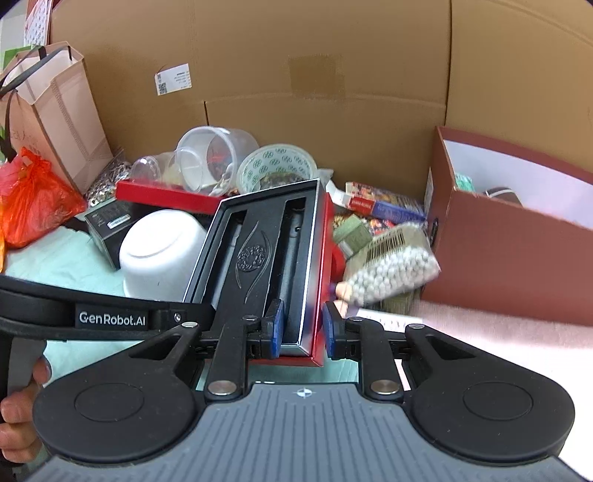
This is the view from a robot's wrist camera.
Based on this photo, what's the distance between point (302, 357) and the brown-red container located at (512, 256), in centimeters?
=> 16.1 cm
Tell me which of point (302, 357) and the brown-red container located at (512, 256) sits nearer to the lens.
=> point (302, 357)
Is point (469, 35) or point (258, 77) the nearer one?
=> point (469, 35)
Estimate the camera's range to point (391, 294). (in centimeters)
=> 20.0 cm
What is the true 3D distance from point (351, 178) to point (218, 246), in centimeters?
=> 24.2 cm
